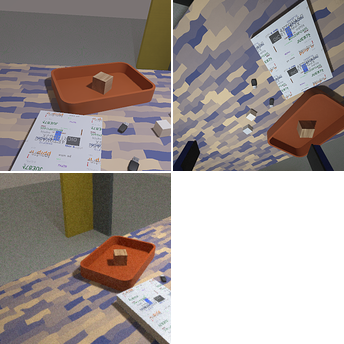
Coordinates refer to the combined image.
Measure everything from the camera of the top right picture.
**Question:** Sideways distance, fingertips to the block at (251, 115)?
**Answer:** left: 1.2 cm

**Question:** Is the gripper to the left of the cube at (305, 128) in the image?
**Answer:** yes

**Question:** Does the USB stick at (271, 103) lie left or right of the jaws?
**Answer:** right

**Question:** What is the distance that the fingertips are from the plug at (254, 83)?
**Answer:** 31.8 cm

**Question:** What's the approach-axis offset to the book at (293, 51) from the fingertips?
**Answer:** 28.5 cm

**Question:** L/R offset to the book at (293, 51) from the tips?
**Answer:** right: 10.9 cm

